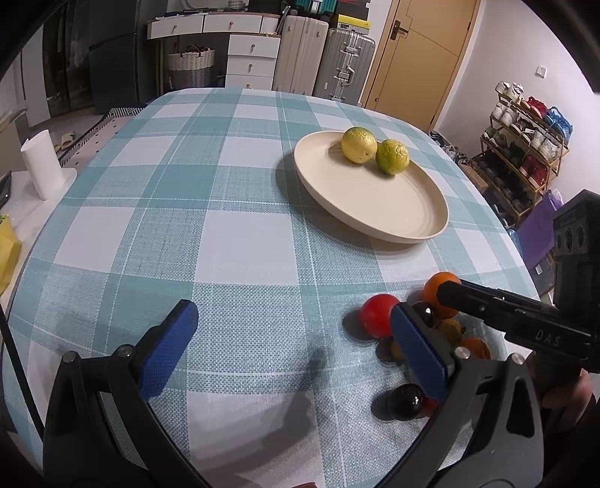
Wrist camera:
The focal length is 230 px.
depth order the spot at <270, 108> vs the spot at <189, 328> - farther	the spot at <270, 108>
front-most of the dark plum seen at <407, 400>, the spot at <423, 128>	the dark plum seen at <407, 400>
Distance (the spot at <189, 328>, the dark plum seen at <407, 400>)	13.2 cm
